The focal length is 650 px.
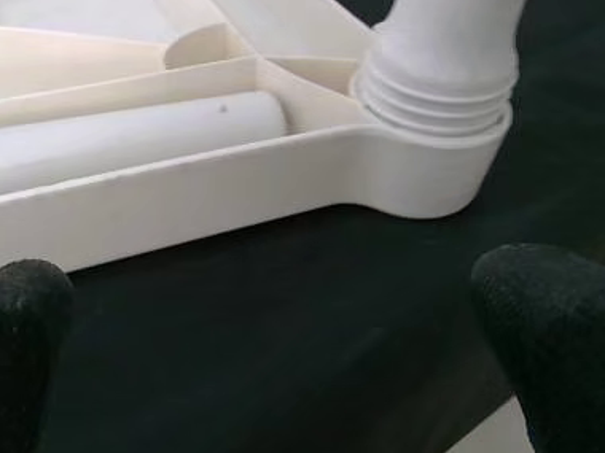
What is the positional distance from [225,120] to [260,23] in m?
0.137

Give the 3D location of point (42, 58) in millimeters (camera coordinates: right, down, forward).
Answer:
(-99, -64, 232)

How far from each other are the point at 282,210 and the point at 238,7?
0.554ft

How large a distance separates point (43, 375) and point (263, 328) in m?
0.116

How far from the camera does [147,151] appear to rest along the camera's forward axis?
194 millimetres

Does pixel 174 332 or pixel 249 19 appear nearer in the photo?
pixel 174 332

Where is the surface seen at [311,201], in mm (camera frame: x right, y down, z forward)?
(3, -9, 215)

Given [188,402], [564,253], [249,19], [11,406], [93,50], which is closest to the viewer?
[11,406]

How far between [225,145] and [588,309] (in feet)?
0.473

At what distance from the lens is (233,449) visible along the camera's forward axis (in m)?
0.172

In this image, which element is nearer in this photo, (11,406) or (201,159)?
(11,406)

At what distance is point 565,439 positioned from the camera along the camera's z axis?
0.081 m

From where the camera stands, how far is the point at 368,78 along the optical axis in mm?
203

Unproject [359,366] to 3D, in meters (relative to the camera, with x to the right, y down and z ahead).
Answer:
(0.017, 0.042, 0.197)

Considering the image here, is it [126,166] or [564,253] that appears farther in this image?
[126,166]

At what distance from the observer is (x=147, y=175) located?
172 mm

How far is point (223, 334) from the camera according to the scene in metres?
0.190

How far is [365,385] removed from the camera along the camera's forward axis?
0.198 meters

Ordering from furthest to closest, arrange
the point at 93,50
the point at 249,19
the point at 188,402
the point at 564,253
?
1. the point at 249,19
2. the point at 93,50
3. the point at 188,402
4. the point at 564,253

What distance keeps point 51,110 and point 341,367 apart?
123 mm

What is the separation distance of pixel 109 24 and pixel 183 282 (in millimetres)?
165

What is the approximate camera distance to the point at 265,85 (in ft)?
0.741

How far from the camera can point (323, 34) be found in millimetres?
287
